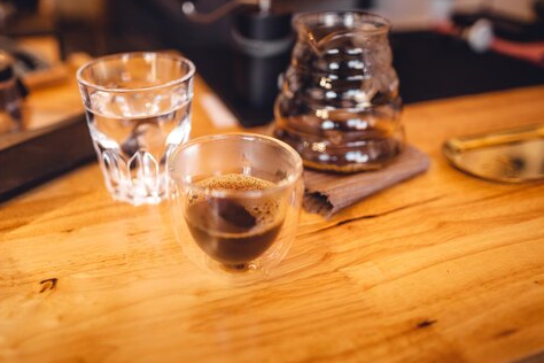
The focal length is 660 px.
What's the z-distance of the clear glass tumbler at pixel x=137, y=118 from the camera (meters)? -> 0.467 meters.
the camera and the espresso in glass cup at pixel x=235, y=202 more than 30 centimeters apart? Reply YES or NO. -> YES.
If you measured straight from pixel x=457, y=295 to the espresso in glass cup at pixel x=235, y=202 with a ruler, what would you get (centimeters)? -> 13.7 centimeters.
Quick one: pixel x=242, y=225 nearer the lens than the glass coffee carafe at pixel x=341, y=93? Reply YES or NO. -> YES.
